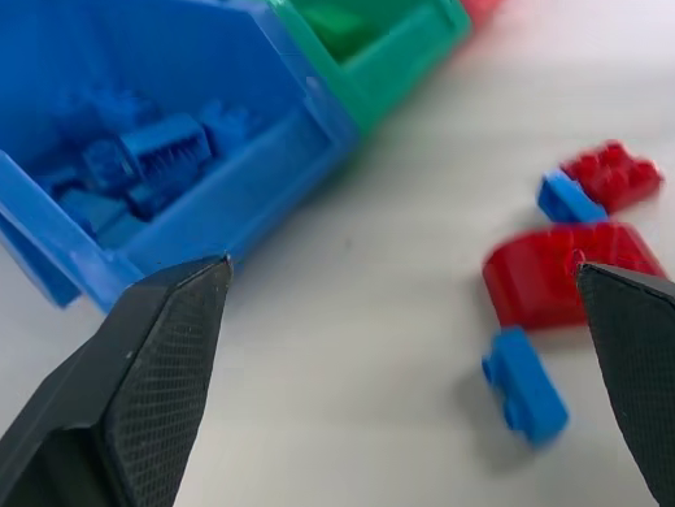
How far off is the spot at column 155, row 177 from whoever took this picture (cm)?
Approximately 22.9 centimetres.
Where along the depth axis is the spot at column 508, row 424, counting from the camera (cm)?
The spot at column 508, row 424 sits about 14.8 centimetres away.
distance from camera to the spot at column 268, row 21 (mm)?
Its depth is about 201 millimetres.
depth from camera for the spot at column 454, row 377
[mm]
Roughly 163 millimetres.
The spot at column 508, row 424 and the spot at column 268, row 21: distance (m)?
0.170 metres
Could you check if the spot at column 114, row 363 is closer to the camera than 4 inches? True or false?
true
